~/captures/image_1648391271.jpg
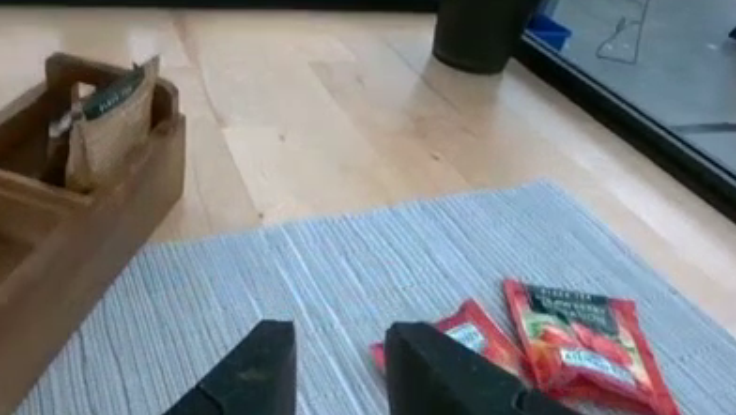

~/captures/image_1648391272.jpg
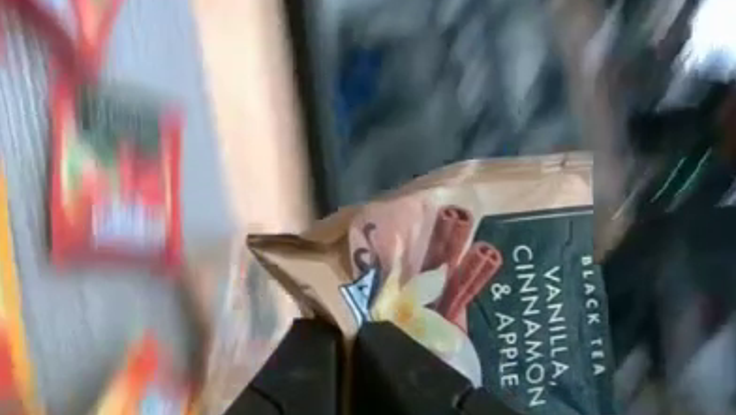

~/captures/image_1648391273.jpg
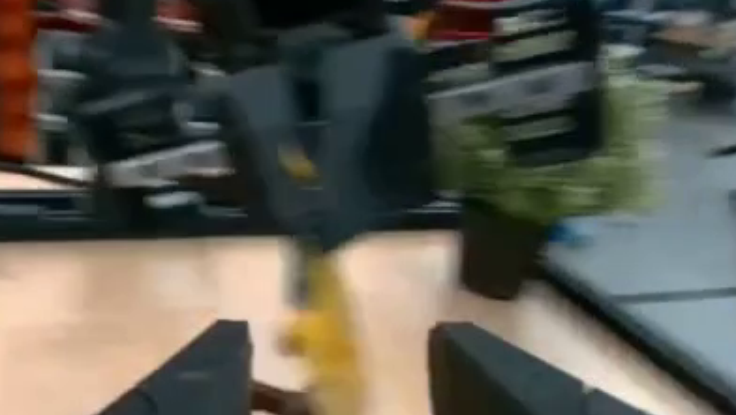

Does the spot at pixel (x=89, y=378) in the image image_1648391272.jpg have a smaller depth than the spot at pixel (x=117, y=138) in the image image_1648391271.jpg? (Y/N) Y
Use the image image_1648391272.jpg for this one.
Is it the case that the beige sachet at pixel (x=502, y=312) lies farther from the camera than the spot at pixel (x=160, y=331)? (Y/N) N
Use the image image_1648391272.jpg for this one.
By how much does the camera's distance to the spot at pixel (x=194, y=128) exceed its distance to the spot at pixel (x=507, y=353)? 0.173 m
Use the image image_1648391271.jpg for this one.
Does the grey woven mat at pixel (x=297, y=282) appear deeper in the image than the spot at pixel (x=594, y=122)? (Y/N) N
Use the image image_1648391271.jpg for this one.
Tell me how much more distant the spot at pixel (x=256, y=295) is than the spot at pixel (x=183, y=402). 0.204 m
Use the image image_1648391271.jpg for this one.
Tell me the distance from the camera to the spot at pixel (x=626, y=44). 3.360 m
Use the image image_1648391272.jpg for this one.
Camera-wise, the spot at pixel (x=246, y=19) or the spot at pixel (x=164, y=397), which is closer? the spot at pixel (x=164, y=397)
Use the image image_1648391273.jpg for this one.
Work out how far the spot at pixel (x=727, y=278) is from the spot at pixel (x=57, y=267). 2.923 m
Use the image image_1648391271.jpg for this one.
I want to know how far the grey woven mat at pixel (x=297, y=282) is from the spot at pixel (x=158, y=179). 0.082 m
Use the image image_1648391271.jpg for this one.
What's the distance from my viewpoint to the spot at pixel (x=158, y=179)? 0.279 m
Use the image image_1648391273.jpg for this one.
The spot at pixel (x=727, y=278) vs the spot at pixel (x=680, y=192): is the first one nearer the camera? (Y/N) Y
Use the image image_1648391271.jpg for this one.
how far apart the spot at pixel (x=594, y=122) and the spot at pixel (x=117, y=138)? 0.383 m
